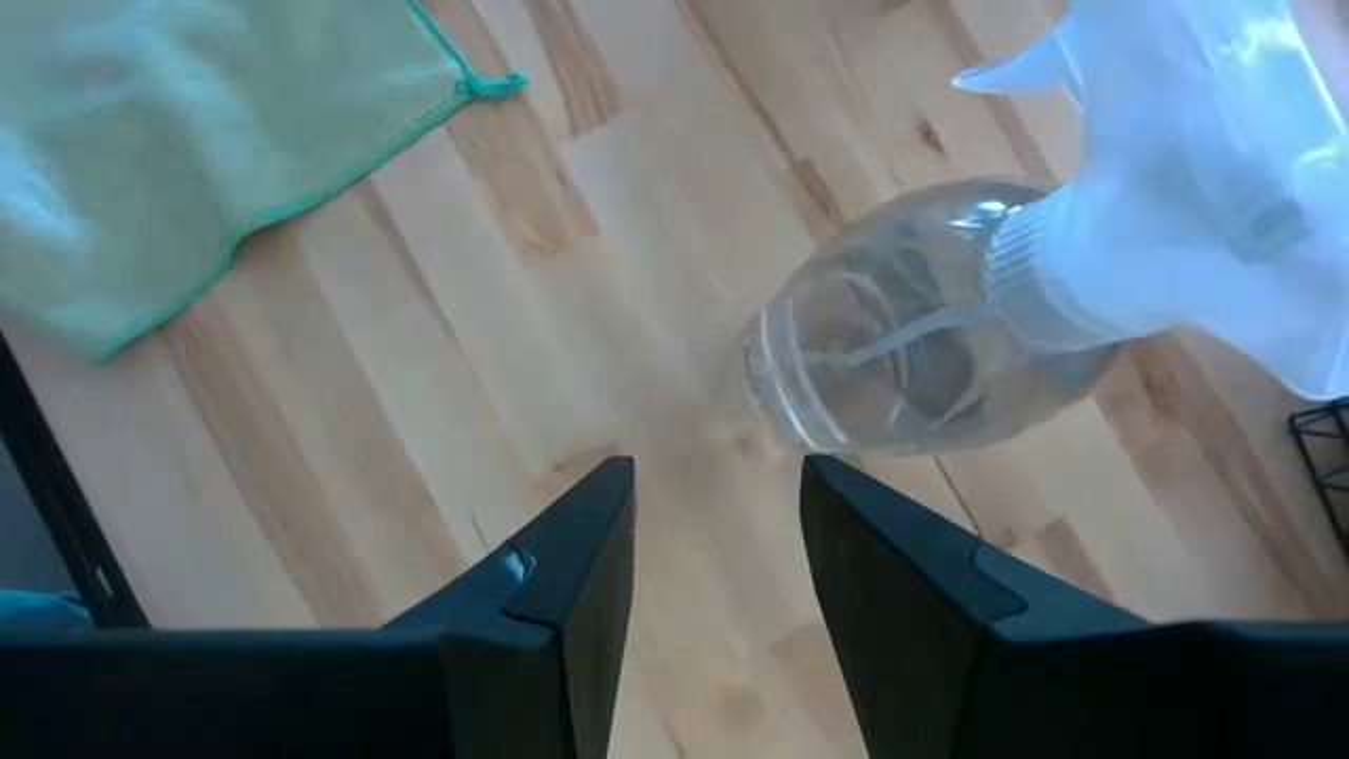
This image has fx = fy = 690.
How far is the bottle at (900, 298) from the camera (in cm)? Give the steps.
True size ≈ 6.7 cm
Endpoints: (866, 218), (965, 446)
Size in the image = √((965 − 866)² + (446 − 218)²) = 249 px
Depth = focal length × true size / size in the image = 690 × 6.7 / 249 = 18.6 cm
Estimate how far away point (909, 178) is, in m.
0.350
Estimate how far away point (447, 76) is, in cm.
34.2
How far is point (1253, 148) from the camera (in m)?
0.090
